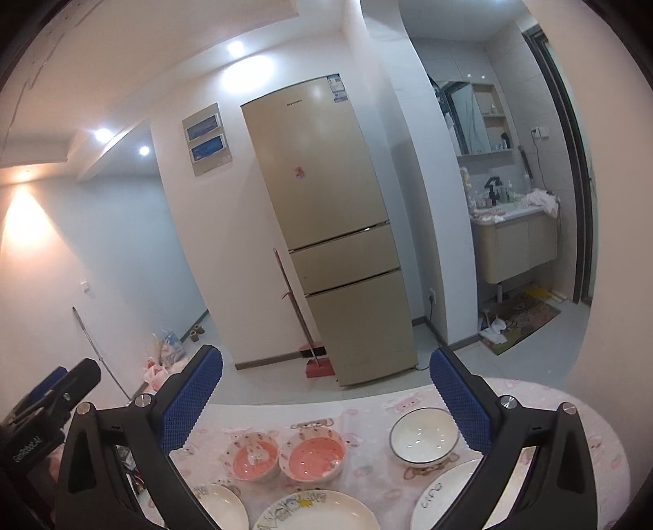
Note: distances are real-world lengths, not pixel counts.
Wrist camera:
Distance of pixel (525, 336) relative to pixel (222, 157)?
247 centimeters
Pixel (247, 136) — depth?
150 centimeters
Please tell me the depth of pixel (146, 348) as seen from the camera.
225 centimeters
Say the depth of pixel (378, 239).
121 centimeters
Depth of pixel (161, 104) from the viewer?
137 centimeters
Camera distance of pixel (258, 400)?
161 centimeters
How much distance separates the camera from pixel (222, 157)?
154 centimeters
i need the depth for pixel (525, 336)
128 centimeters
